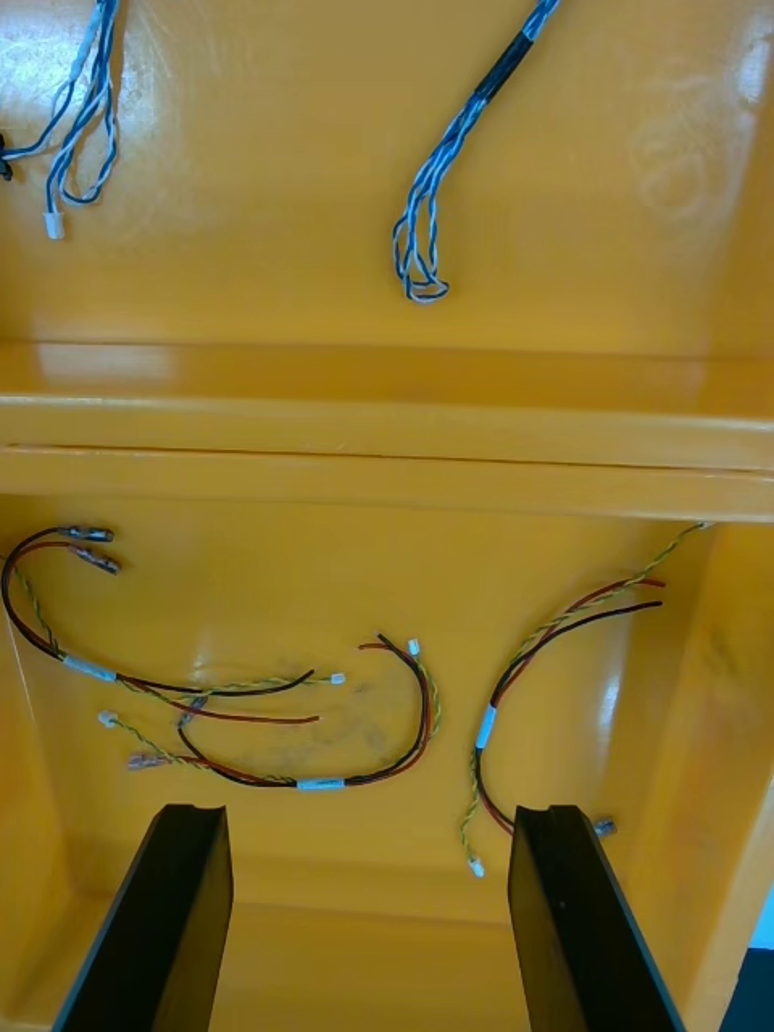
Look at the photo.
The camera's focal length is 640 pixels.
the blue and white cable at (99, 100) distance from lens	20.0cm
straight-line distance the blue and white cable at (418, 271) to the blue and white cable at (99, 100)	11.5cm
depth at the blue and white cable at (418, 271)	21.5cm
